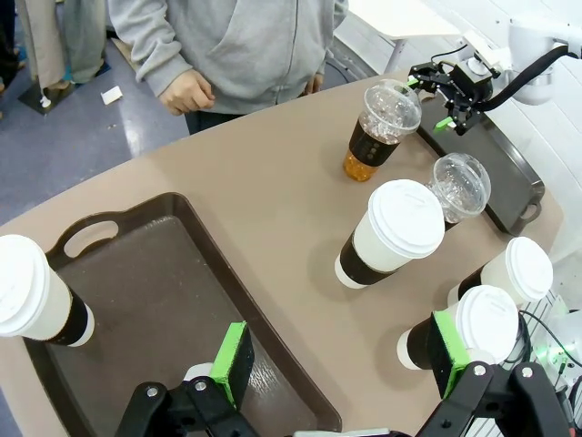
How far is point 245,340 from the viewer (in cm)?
12.5

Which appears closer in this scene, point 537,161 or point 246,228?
point 246,228

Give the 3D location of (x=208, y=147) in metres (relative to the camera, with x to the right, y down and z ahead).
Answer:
(-0.134, -0.125, 0.518)

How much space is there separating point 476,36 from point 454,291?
43.1 cm

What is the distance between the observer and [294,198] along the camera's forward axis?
0.508 meters

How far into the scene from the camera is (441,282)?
19.52 inches

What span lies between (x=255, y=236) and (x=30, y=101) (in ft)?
6.438

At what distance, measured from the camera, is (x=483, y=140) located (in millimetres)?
715

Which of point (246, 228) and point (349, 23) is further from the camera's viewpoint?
point (349, 23)

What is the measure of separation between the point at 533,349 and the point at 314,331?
458 mm

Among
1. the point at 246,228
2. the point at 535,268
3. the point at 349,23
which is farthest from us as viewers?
the point at 349,23

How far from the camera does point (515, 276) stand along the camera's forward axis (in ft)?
1.094

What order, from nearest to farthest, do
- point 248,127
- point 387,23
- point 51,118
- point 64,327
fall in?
point 64,327 → point 248,127 → point 387,23 → point 51,118

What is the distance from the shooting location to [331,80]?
1.977 meters

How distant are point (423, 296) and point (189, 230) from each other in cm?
36.2

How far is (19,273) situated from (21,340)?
0.694 ft

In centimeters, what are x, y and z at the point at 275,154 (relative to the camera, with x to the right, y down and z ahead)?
(-2.5, -11.5, 54.0)

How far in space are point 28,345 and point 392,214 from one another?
17.85 inches

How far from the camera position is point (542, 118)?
110.4 centimetres

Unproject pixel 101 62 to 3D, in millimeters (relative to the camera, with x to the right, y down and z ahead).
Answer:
(-1155, -981, 1608)

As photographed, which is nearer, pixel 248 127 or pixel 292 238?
pixel 292 238

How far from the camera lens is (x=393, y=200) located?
32.8 cm

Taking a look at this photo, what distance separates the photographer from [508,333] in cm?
28.8
